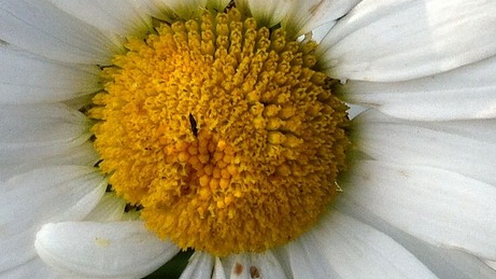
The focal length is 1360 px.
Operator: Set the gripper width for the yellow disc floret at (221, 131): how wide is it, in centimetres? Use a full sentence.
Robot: Measured across, the yellow disc floret at (221, 131) comes to 2 cm.
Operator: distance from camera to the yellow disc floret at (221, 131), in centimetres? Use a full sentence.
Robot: Looking through the camera, the yellow disc floret at (221, 131) is about 9 cm away.
